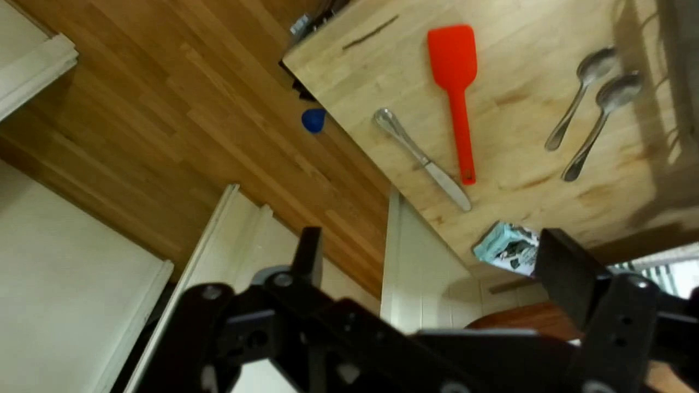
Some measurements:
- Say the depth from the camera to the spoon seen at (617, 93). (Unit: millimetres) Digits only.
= 502
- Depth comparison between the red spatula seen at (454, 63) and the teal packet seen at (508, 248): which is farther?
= teal packet
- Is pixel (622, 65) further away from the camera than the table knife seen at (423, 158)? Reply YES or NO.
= NO
